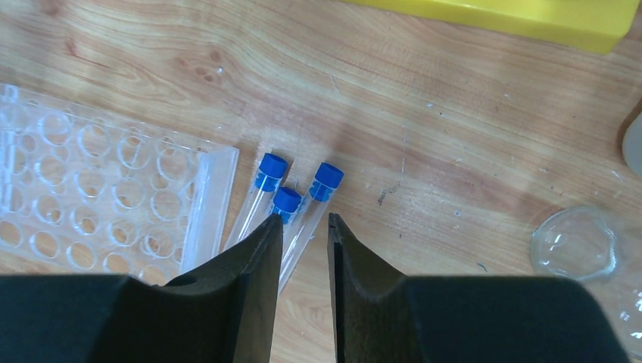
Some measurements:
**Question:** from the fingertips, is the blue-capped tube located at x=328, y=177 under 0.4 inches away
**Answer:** No.

